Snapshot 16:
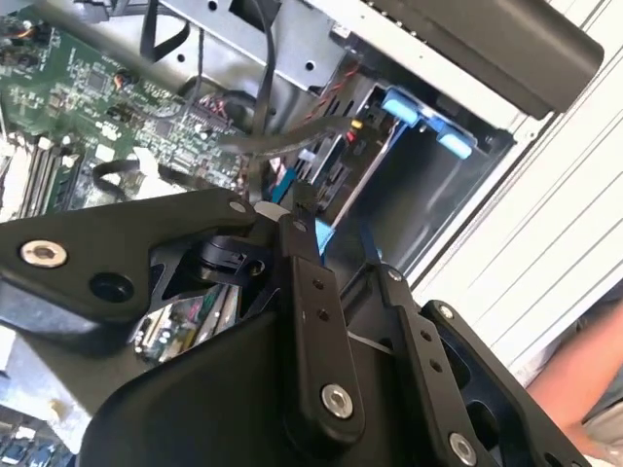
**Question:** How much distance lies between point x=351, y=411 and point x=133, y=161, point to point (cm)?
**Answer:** approx. 21.2 cm

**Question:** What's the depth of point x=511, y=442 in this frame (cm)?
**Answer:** approx. 8.5 cm

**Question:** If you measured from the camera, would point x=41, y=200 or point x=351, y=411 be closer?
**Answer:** point x=351, y=411

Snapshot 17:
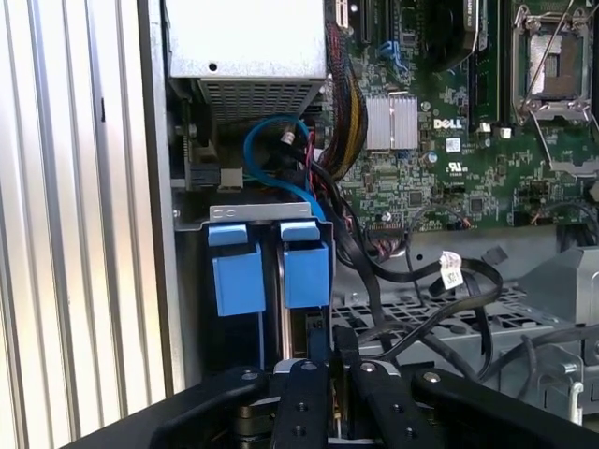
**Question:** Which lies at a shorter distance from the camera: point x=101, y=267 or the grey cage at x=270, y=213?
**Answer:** the grey cage at x=270, y=213

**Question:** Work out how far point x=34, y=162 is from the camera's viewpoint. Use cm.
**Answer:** approx. 28.7 cm

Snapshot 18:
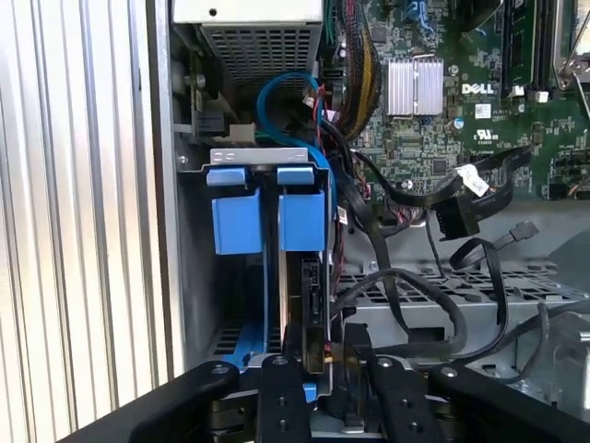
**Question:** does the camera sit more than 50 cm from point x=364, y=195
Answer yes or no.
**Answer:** no

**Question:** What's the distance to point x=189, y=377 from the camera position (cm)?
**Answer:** approx. 10.4 cm

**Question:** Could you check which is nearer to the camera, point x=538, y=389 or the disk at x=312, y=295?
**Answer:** the disk at x=312, y=295

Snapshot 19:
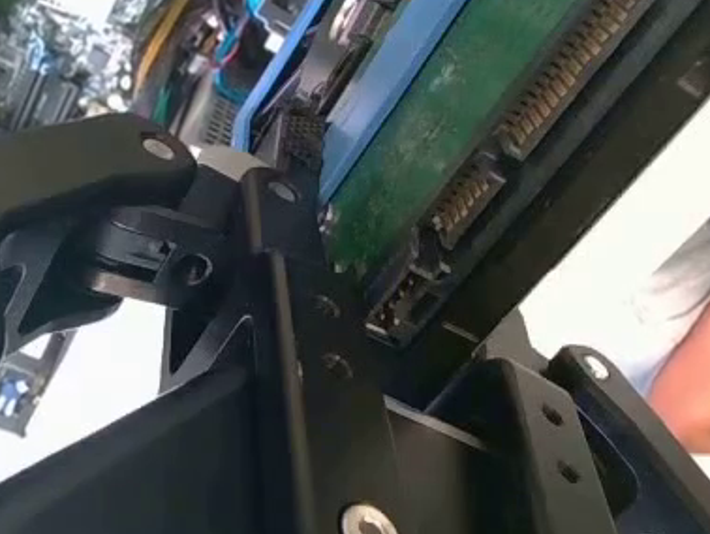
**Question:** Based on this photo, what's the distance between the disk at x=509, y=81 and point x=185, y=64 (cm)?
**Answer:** approx. 35.7 cm

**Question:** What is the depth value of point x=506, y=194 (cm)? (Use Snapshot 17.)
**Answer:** approx. 32.9 cm

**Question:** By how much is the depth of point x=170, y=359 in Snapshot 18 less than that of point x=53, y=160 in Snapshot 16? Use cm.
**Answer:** 14.3 cm

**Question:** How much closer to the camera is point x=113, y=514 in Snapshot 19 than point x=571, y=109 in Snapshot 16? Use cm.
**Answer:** 26.6 cm

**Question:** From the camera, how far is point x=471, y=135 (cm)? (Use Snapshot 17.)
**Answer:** approx. 31.7 cm

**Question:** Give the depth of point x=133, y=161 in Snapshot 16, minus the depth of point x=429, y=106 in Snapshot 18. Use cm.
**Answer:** -5.8 cm

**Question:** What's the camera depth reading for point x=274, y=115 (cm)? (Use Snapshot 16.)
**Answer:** approx. 31.9 cm

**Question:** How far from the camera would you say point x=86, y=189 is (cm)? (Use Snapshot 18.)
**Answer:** approx. 32.0 cm

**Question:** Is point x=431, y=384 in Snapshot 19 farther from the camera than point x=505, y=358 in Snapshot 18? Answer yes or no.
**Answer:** no

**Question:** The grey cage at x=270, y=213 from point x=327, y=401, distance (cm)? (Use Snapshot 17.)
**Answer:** approx. 8.6 cm

